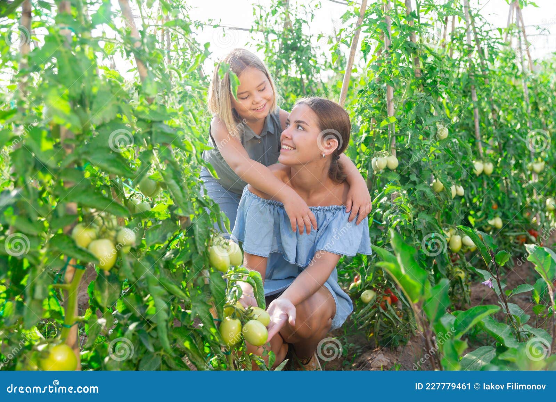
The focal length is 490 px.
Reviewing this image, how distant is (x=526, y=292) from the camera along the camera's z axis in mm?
2498

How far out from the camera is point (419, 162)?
2.05m

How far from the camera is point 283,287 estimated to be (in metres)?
1.61

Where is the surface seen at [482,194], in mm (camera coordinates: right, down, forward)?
(1099, -34, 2617)

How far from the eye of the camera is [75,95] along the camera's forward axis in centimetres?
77

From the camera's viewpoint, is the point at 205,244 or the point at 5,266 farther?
the point at 205,244

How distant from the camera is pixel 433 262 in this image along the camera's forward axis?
2043mm

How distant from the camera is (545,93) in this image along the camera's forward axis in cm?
341

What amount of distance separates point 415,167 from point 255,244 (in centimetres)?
86

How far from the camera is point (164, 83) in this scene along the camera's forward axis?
0.93 m

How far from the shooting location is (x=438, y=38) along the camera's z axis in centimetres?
275

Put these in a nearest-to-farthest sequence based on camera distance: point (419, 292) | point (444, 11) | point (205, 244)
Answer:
point (419, 292), point (205, 244), point (444, 11)

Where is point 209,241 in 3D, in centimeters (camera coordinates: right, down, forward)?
(-15, 9, 104)

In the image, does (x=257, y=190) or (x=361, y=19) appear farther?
(x=361, y=19)

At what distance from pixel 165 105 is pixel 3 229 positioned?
0.43 m

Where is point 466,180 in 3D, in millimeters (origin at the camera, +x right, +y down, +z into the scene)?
(1003, -111, 2588)

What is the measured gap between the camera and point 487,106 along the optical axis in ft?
8.86

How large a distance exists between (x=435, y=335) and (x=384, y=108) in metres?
0.96

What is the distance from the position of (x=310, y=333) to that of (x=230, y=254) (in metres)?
0.58

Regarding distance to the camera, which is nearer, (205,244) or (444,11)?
(205,244)

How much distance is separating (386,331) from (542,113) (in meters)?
2.24

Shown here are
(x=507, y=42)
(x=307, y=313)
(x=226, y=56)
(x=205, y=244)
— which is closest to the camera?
(x=205, y=244)

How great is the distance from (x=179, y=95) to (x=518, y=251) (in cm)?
209
